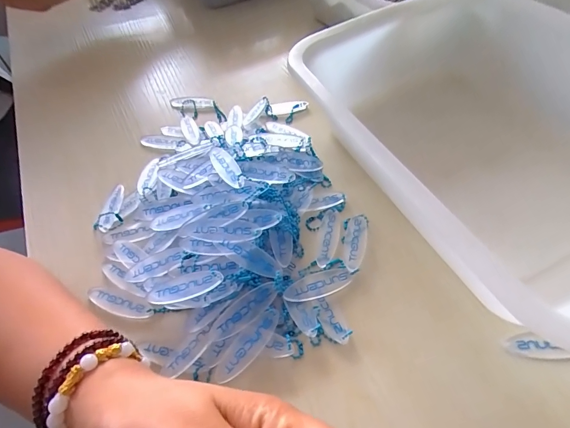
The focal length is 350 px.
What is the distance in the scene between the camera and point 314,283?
26.3 centimetres

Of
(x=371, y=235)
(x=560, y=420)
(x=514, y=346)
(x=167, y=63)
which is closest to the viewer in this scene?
(x=560, y=420)

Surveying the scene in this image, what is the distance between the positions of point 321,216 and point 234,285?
0.10m

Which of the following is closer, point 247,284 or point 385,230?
point 247,284

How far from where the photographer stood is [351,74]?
36.9cm

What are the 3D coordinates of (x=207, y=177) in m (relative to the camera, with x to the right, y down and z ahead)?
(-0.067, -0.031, 0.304)

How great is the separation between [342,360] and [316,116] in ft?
0.87

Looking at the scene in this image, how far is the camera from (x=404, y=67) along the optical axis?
0.38 meters

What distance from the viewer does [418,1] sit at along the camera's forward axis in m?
0.37

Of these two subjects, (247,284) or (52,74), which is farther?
(52,74)

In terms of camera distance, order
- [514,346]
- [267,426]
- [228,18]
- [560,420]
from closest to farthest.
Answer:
[267,426], [560,420], [514,346], [228,18]

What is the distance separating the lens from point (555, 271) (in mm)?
265

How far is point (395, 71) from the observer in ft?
1.26

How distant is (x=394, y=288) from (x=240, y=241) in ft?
0.39

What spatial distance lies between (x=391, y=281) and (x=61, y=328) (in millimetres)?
221

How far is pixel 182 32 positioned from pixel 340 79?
1.157 ft

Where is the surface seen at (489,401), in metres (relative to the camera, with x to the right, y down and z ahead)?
(0.127, 0.116, 0.221)

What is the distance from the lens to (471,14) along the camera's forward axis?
378 millimetres

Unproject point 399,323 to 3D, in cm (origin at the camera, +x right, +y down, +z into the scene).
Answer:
(8.0, 7.6, 24.7)

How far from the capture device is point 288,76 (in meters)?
0.46

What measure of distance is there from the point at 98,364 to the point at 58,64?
0.70 meters

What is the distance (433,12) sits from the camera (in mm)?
377
